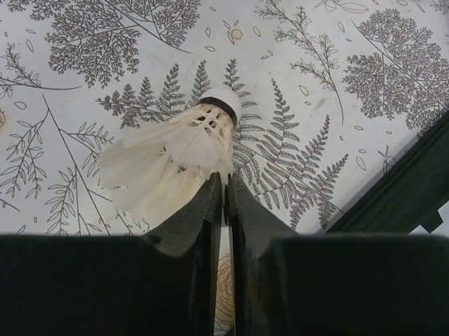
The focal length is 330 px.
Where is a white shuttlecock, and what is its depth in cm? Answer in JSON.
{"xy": [153, 170], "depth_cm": 16.2}
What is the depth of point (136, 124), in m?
0.195
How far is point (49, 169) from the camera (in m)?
0.182
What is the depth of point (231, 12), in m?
0.222
